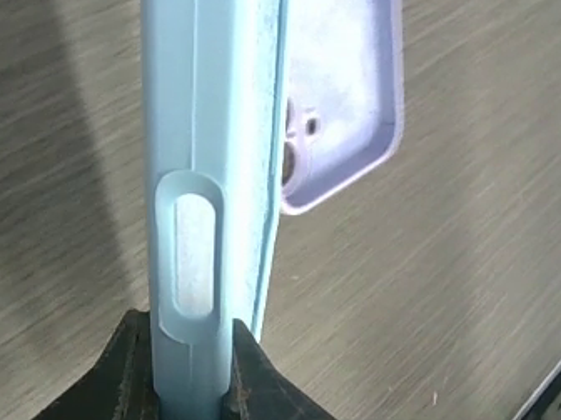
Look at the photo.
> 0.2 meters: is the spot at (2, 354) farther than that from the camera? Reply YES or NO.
NO
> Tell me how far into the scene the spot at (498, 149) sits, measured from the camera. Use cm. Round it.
36 centimeters
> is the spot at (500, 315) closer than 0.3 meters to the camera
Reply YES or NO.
NO
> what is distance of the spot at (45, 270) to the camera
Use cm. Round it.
17 centimeters
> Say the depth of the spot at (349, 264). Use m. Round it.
0.28 meters
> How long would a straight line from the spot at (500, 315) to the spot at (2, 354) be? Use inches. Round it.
13 inches
